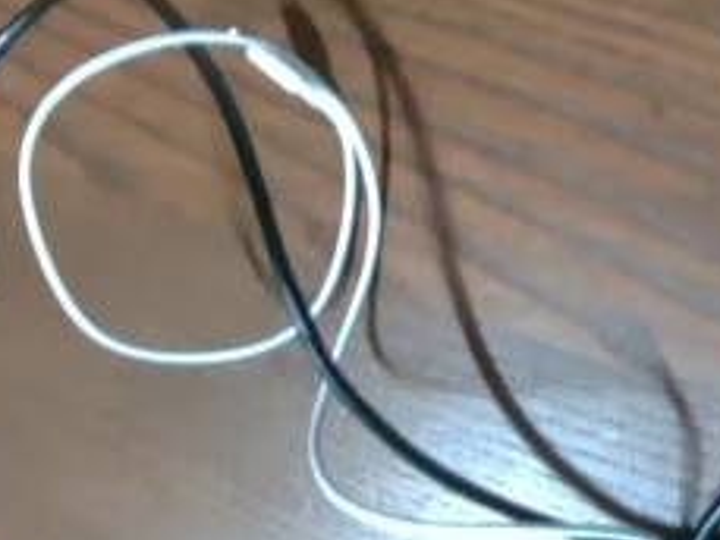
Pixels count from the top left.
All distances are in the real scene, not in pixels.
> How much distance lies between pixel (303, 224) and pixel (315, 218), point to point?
0.005m.
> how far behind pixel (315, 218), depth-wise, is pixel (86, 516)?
0.051m.
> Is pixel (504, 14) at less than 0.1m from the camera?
No.
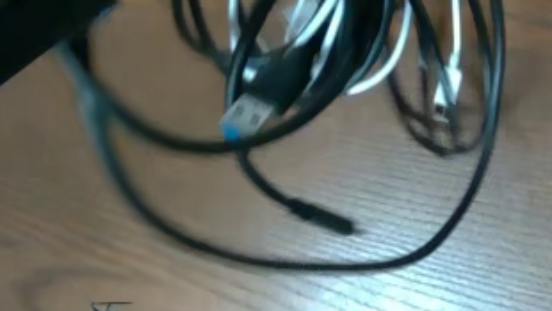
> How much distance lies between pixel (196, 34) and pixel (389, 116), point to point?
0.135m.
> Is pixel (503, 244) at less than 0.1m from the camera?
No.
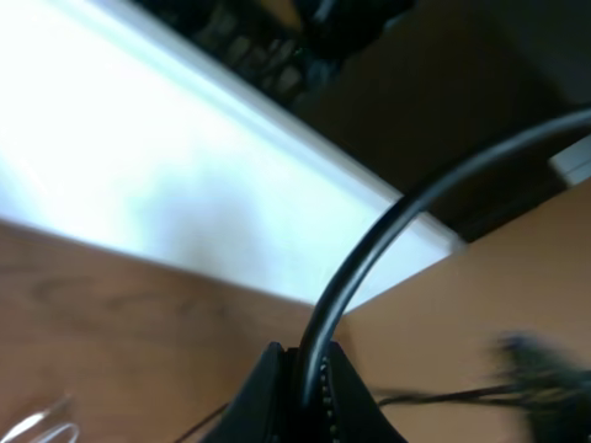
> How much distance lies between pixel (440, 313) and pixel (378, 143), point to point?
0.500m.
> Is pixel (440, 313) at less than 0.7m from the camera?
No.
